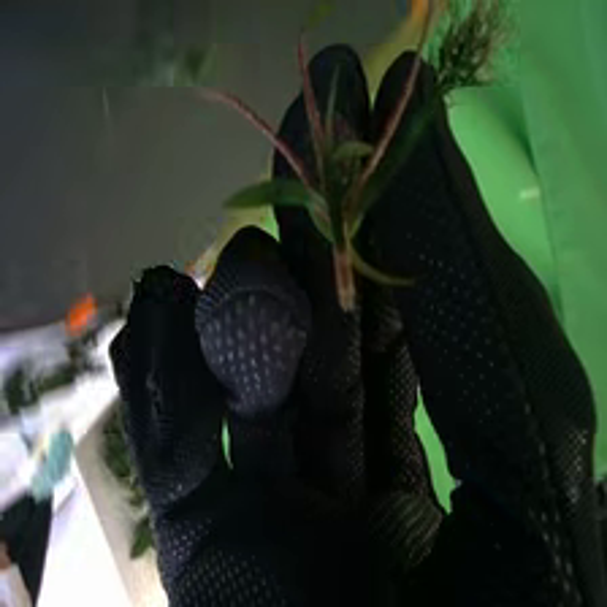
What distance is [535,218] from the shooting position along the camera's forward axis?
1089 mm

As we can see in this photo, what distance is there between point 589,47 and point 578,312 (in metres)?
0.51

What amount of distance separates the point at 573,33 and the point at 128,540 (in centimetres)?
342.5

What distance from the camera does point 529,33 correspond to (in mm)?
1021

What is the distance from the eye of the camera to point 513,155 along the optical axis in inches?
42.34

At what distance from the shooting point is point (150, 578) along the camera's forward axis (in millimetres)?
2772

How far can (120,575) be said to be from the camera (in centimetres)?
259.1

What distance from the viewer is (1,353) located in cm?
18.2

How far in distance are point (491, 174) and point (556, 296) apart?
34.8cm

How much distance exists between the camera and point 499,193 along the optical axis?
1.11 m

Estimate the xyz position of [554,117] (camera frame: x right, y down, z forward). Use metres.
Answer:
(0.848, -0.354, 1.039)

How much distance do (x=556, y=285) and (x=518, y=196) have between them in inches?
9.24

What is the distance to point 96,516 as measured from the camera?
254.1cm

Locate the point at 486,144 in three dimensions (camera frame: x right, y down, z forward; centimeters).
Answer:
(64.8, -31.7, 109.4)

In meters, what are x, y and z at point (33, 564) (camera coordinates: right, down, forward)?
(-1.497, 0.815, 1.672)

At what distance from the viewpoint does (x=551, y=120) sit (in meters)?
1.04

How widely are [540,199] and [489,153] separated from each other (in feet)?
0.65

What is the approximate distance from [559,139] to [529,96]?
132 millimetres
